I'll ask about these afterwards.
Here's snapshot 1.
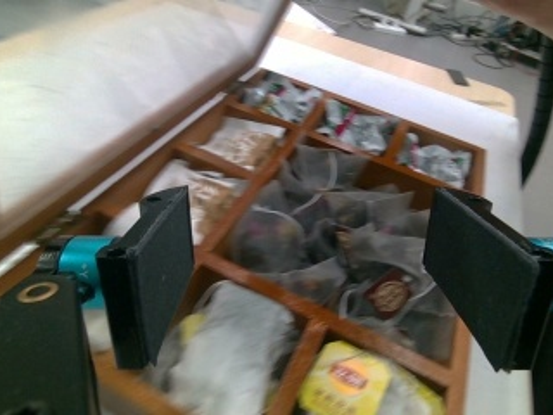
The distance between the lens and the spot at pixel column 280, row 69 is 44.4 cm.
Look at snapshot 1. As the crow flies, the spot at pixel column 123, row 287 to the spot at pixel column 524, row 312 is 7.6 cm.
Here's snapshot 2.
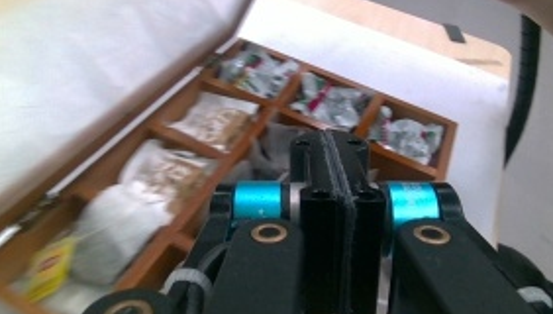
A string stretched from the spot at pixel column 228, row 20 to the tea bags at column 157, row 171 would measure 13.5 cm.
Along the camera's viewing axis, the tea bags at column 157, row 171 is 26.3 cm out.
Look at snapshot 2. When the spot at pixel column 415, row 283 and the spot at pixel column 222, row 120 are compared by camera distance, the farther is the spot at pixel column 222, row 120.
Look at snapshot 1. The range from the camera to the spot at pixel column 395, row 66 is 53.1 cm.
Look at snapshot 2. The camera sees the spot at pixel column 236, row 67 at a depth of 34.5 cm.
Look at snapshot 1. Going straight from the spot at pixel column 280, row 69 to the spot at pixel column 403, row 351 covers 36.5 cm.
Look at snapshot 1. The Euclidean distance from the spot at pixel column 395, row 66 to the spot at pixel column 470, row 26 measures 276.0 cm.
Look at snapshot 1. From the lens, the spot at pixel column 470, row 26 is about 272.1 cm away.
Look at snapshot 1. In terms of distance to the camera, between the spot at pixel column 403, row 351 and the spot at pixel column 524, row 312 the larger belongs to the spot at pixel column 403, row 351.
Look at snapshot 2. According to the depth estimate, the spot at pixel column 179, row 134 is 27.6 cm from the camera.
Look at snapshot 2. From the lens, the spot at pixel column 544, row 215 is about 133.6 cm away.
